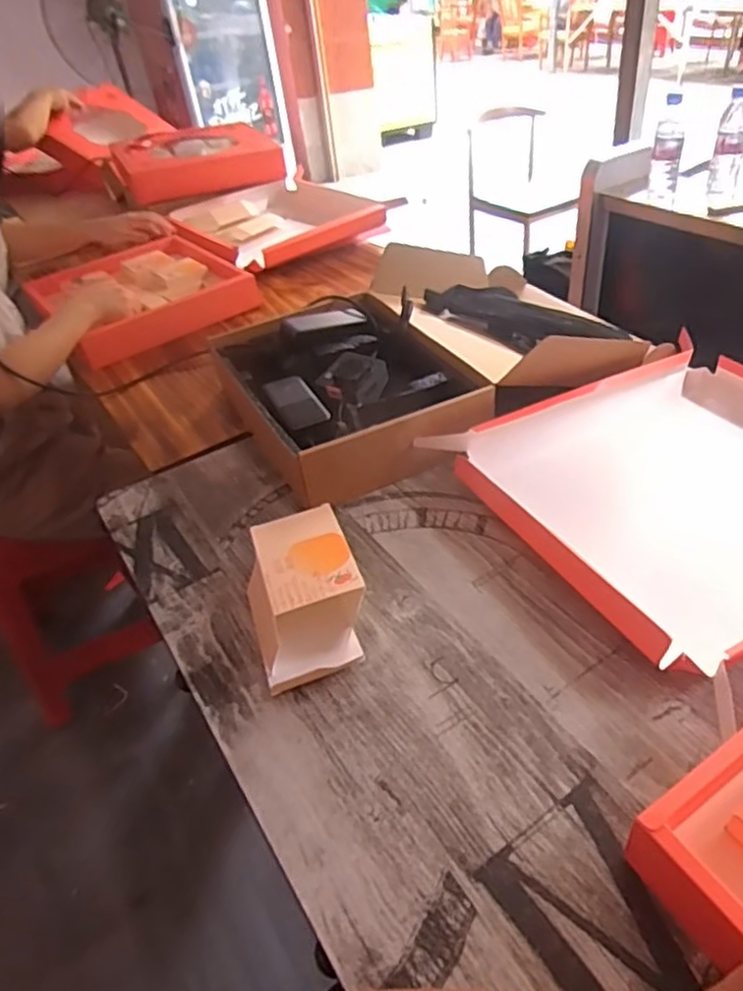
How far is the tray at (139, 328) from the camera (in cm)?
123.9
